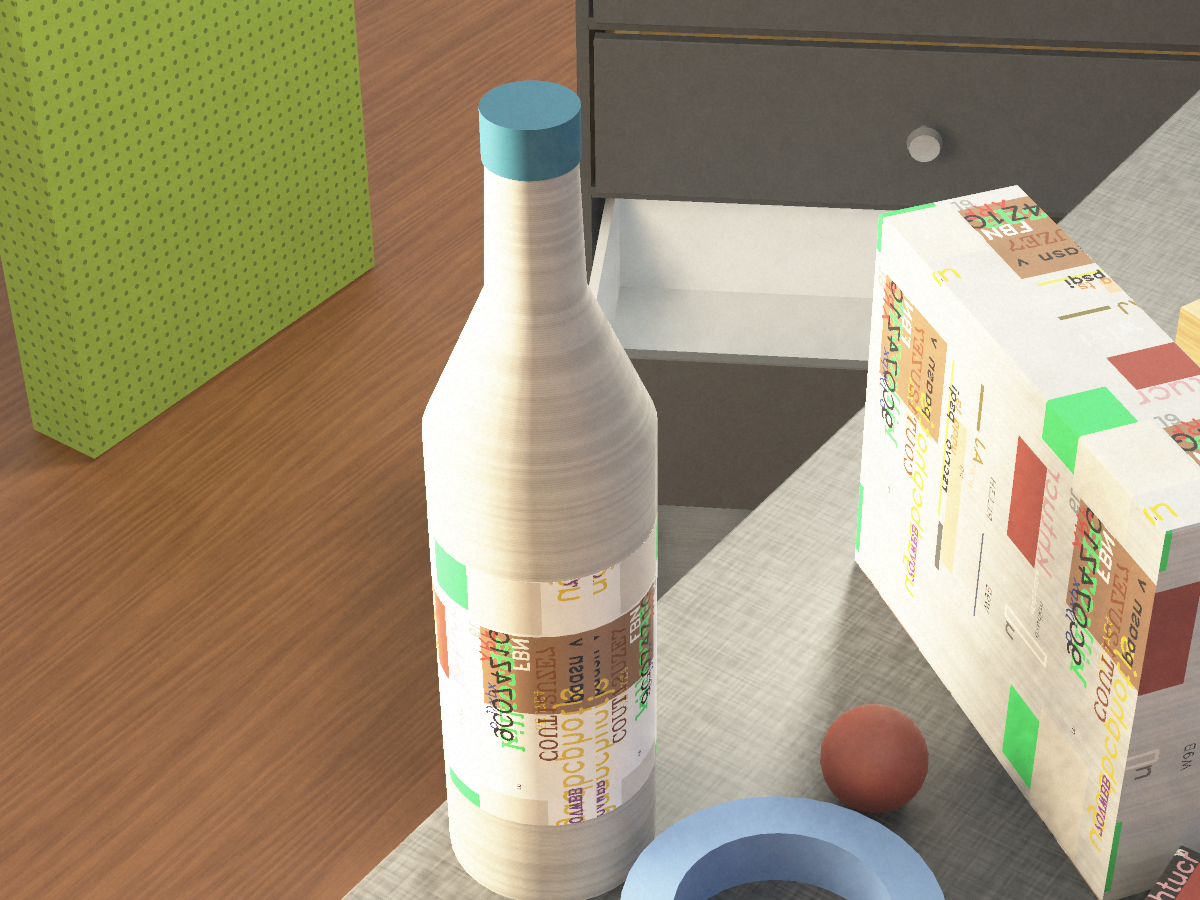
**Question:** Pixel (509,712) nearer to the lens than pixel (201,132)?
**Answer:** yes

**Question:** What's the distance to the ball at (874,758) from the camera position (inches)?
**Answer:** ~33.7 in

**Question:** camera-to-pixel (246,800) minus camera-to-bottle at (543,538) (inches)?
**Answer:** ~51.1 in

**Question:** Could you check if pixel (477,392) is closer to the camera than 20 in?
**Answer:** no

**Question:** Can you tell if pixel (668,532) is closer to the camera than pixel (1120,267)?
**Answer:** no

